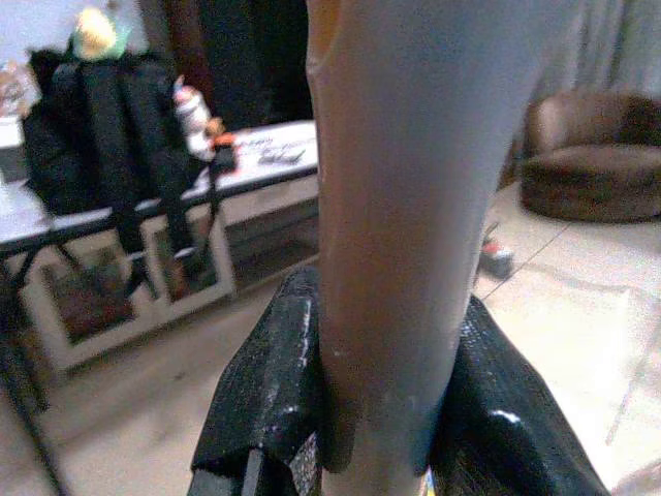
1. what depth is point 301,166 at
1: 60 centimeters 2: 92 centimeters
2
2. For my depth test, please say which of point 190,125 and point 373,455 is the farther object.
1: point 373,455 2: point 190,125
2
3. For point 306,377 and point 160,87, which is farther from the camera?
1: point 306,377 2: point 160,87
2
